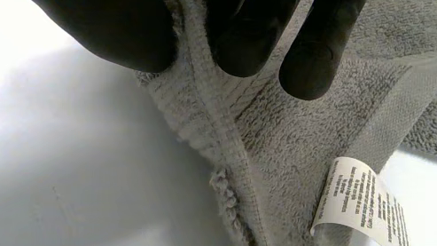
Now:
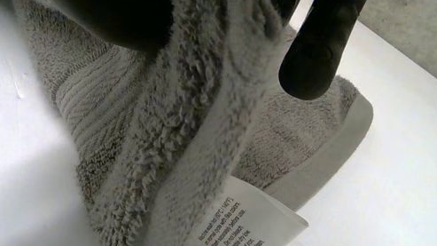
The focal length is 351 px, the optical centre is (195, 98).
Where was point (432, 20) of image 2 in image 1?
out of view
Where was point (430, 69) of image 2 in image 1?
out of view
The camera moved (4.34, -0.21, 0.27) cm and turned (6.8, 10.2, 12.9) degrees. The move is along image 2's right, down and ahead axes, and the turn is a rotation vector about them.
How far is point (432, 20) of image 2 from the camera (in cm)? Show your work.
Same point in image 1: out of view, so can't triangulate
Depth by eye ~ 57.6 cm
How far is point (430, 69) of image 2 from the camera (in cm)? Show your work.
Same point in image 1: out of view, so can't triangulate
Depth by eye ~ 59.5 cm
